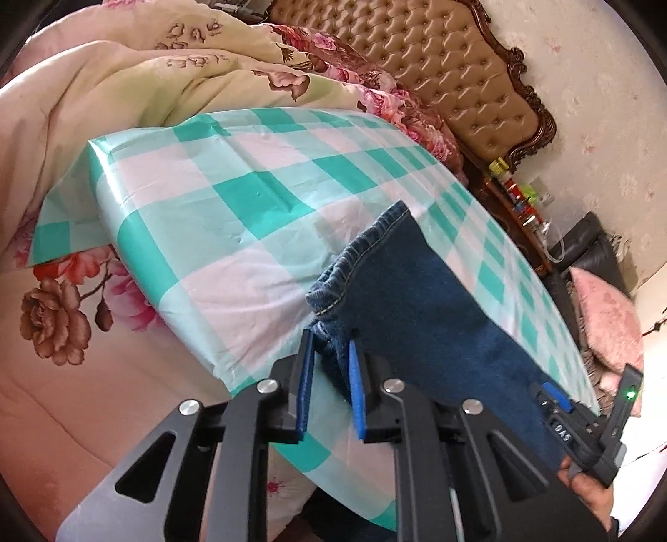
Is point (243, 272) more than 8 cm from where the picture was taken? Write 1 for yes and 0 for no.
1
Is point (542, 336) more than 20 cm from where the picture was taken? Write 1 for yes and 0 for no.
1
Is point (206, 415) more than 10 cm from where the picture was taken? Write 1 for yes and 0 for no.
0
